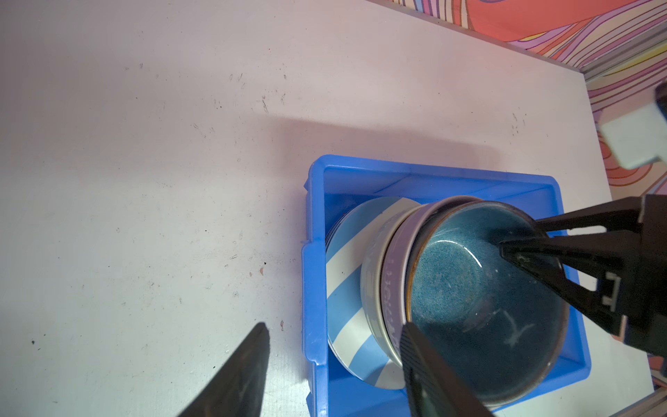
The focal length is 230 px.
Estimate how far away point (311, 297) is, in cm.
19.4
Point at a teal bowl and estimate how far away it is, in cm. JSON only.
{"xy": [490, 316], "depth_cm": 22.5}
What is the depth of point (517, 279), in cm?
21.5
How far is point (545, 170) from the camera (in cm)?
48.9
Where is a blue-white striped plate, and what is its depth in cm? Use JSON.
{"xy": [353, 343], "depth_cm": 24.6}
